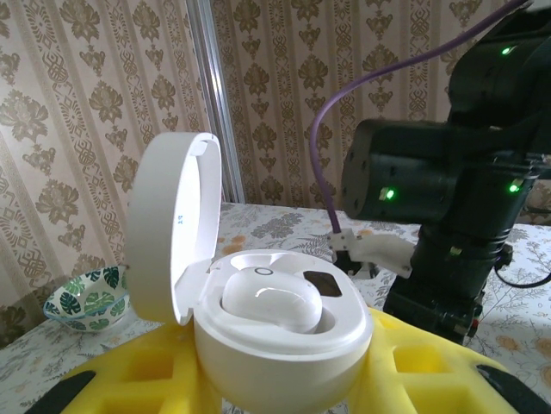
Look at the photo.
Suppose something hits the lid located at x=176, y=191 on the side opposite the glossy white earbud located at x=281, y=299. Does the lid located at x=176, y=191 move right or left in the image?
right
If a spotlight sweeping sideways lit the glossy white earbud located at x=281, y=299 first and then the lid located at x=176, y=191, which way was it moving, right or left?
left
